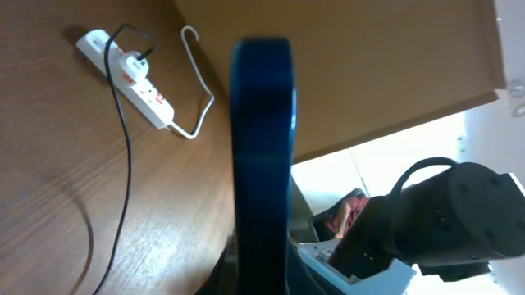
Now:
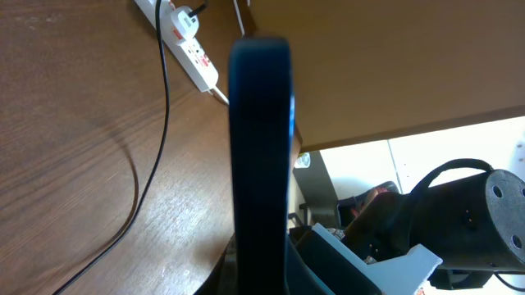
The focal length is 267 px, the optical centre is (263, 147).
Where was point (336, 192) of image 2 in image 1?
[310, 207]
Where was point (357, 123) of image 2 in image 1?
[313, 138]
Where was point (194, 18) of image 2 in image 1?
[143, 61]
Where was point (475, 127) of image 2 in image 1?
[422, 126]
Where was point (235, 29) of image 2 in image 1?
[186, 65]
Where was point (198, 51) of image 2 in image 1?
[150, 90]
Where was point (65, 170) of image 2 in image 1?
[19, 230]
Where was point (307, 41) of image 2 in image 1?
hidden
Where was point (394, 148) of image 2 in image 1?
[355, 156]
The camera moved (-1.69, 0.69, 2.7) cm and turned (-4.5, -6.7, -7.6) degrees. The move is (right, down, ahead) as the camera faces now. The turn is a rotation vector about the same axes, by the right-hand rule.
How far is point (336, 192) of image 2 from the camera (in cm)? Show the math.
Same point in image 1: (310, 207)
Lens distortion: small
Without the rotation = (310, 207) rotated by (4.5, 6.7, 7.6) degrees = (335, 194)
Shift in y = 194 - 192 = 2 px, too small to triangulate
Estimated depth ≈ 298.7 cm
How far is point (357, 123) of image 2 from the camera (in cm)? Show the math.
Same point in image 1: (313, 138)
Lens distortion: small
Without the rotation = (313, 138) rotated by (4.5, 6.7, 7.6) degrees = (349, 125)
Shift in x = 349 - 357 = -8 px, too small to triangulate
Estimated depth ≈ 88.2 cm
